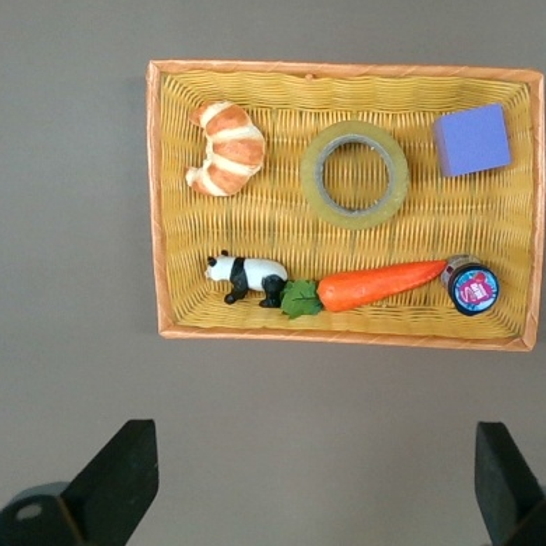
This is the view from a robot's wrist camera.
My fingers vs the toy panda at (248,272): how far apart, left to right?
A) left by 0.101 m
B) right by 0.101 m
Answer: A)
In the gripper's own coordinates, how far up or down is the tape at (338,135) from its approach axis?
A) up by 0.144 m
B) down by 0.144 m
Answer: A)
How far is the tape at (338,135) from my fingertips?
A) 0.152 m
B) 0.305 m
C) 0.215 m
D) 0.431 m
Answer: D)
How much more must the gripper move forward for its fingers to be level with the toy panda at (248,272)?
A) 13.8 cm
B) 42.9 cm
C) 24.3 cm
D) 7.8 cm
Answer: B)
